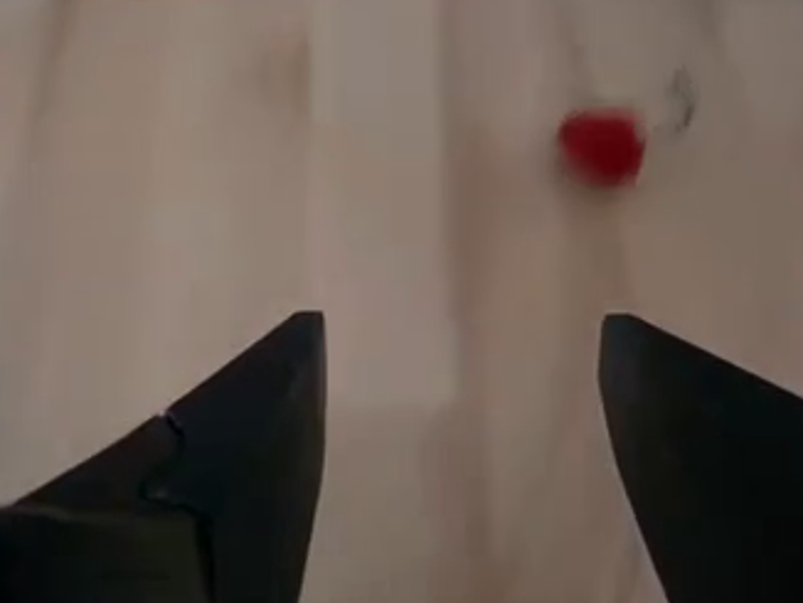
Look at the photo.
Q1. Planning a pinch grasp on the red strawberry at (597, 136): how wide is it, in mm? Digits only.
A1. 24

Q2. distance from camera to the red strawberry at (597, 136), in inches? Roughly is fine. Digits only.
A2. 9

